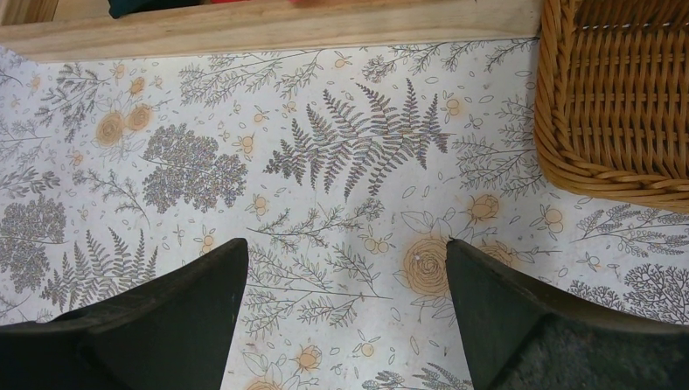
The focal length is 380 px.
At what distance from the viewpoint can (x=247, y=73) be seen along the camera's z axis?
1.190 ft

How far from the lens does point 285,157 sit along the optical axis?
33.0 cm

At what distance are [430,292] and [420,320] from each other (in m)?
0.021

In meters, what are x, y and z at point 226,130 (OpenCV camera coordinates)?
(-0.111, -0.060, 0.358)

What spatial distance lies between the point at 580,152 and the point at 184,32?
0.341m

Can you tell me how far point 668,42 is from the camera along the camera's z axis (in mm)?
245

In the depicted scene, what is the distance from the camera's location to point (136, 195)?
0.378 metres

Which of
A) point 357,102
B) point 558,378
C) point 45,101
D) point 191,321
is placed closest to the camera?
point 558,378

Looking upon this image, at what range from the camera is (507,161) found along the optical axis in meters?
0.269

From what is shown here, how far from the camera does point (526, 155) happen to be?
0.266 metres

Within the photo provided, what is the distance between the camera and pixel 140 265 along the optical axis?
0.359 m

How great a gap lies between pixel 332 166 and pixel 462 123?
107 millimetres

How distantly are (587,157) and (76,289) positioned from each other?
0.465m

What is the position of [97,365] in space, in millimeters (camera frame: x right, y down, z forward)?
(-40, 27, 60)

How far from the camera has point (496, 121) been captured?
0.278 meters

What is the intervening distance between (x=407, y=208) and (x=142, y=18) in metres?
0.297

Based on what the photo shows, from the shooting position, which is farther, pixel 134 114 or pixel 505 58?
pixel 134 114

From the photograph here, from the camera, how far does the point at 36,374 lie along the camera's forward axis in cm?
5.2

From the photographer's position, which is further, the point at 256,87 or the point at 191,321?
the point at 256,87

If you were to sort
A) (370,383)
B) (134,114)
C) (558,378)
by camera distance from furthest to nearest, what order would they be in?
1. (134,114)
2. (370,383)
3. (558,378)

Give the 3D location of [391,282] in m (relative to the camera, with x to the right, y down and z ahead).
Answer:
(0.035, 0.065, 0.279)

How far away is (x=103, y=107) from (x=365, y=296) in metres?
0.360
